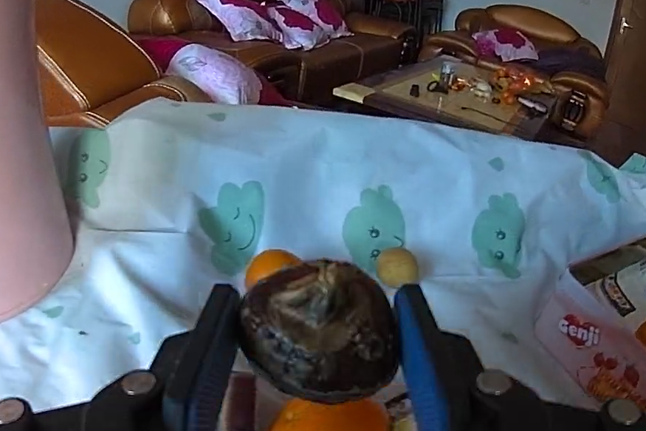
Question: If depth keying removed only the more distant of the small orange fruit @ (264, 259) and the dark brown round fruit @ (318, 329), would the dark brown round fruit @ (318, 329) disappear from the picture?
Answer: no

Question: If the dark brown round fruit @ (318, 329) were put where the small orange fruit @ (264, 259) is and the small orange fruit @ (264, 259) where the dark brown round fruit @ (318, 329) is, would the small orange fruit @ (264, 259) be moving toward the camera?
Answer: yes

